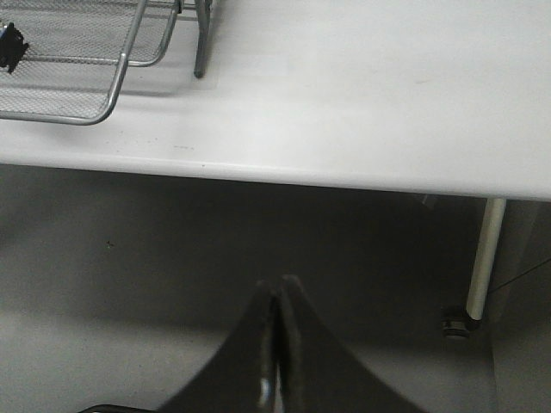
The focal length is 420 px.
In this image, the depth of the spot at (180, 207) is roughly 122.1 cm.
Measured from the camera, the closer of the spot at (269, 284) and the spot at (170, 384) is the spot at (269, 284).
In this image, the depth of the spot at (487, 91) is roughly 45.6 cm.
distance from the spot at (269, 284) to the spot at (21, 186) is roughly 138.6 cm
The distance of the spot at (487, 91) from the spot at (180, 207) is about 92.2 cm.
